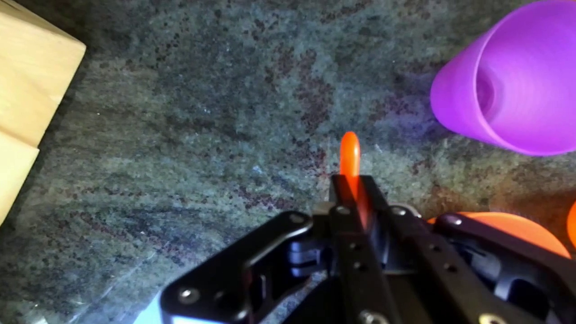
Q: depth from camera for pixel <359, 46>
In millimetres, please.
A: I'd estimate 246mm.
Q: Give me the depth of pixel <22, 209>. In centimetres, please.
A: Estimated at 26.6cm.
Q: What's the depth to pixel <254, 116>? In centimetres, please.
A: That's 25.3cm.
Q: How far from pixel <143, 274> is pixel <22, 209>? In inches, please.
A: 4.3in or so.
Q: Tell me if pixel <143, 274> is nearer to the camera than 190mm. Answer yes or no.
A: no
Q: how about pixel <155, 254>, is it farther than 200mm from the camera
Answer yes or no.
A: yes
